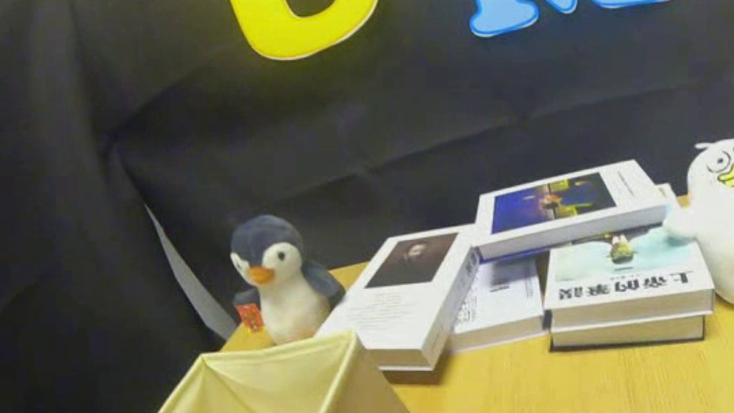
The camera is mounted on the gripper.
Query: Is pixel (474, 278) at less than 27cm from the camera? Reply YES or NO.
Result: NO.
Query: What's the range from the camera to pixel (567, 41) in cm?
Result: Approximately 65.3cm.
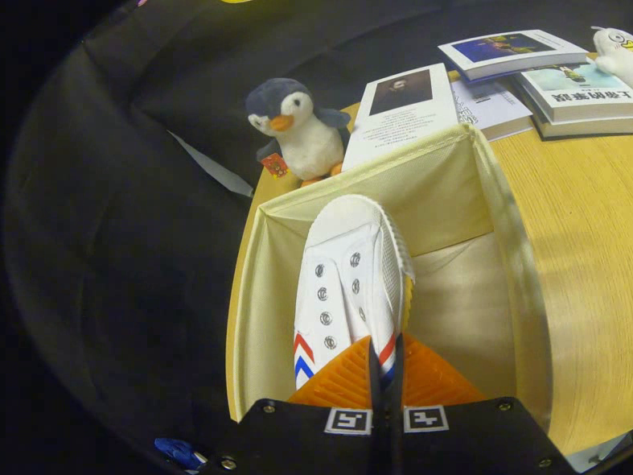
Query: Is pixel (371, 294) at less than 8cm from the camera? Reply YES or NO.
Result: NO.
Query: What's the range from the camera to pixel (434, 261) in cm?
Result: Approximately 27.5cm.
